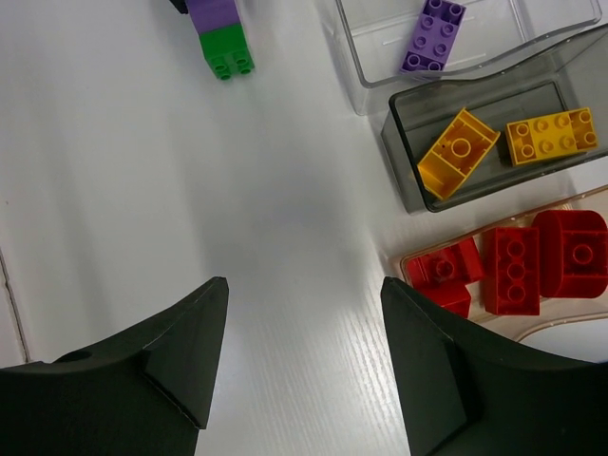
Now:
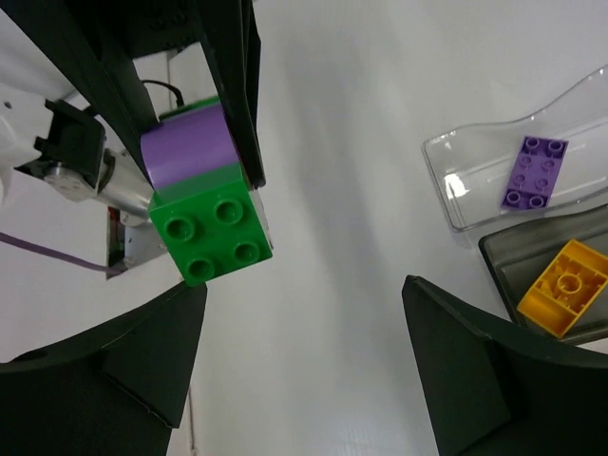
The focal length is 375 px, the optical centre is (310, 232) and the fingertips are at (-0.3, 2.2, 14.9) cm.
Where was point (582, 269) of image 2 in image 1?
[473, 134]
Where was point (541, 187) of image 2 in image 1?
[439, 53]
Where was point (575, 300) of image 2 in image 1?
[464, 163]
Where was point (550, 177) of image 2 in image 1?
[448, 43]
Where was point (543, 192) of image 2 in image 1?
[440, 59]
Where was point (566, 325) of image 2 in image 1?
[455, 186]
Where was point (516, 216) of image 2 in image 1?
[417, 78]
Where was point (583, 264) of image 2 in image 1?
[474, 129]
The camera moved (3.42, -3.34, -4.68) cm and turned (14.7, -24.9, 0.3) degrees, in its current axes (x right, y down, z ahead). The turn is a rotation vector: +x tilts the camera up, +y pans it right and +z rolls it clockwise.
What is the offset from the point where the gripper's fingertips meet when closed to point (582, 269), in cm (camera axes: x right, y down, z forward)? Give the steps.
In image 1: (473, 134)
Lens distortion: small
With the camera's turn undone = (473, 134) rotated by (-14.7, 24.9, -0.3) degrees = (717, 215)
Parallax in x = 717 - 582 = 135 px
Pixels from centre = 717 - 310 = 407 px
Depth = (focal length * move right - pixels from centre * move ahead) / parallax = (375 * 3.42 - 407 * (-4.68)) / 135 = (1282.5 - (-1904.76)) / 135 = 3187.26 / 135 = 23.6 cm
Right of the camera ~ 17.4 cm
Down from the camera ~ 2.3 cm
From the fingertips = (right, down, depth) - fingertips = (17.4, 2.3, 23.6) - (-0.3, 2.2, 14.9) = (17.7, 0.1, 8.7) cm
Between the fingers? no
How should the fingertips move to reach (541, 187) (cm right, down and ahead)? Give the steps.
In image 1: (439, 53)
Lens distortion: small
With the camera's turn undone = (439, 53) rotated by (-14.7, 24.9, -0.3) degrees = (642, 127)
Parallax in x = 642 - 541 = 101 px
Pixels from centre = 642 - 310 = 332 px
Depth = (focal length * move right - pixels from centre * move ahead) / parallax = (375 * 3.42 - 332 * (-4.68)) / 101 = (1282.5 - (-1553.76)) / 101 = 2836.26 / 101 = 28.1 cm
Right of the camera ~ 17.6 cm
Down from the camera ~ -3.4 cm
From the fingertips = (right, down, depth) - fingertips = (17.6, -3.4, 28.1) - (-0.3, 2.2, 14.9) = (17.9, -5.6, 13.2) cm
Between the fingers? no
